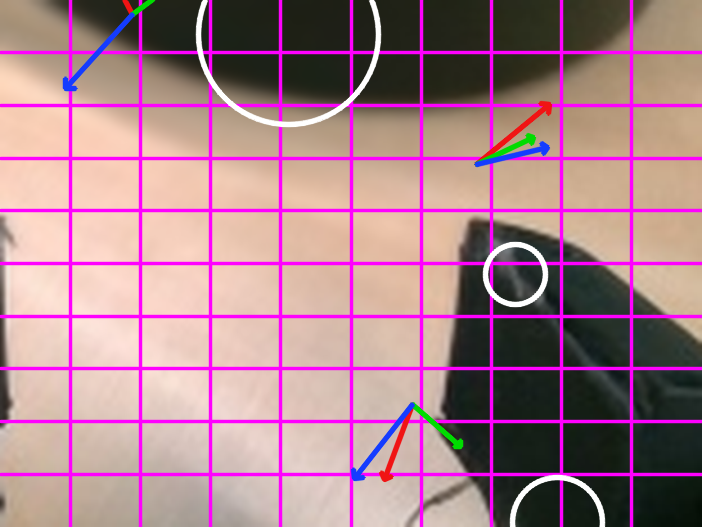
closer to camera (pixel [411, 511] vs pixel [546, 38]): Pixel [411, 511].
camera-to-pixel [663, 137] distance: 18.9 centimetres.
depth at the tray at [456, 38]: 16.7 centimetres.
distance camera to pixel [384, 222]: 16.5 centimetres.
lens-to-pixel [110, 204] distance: 15.5 centimetres.
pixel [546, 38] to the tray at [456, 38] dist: 2.0 centimetres.
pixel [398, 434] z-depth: 14.4 centimetres.
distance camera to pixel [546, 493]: 8.7 centimetres.
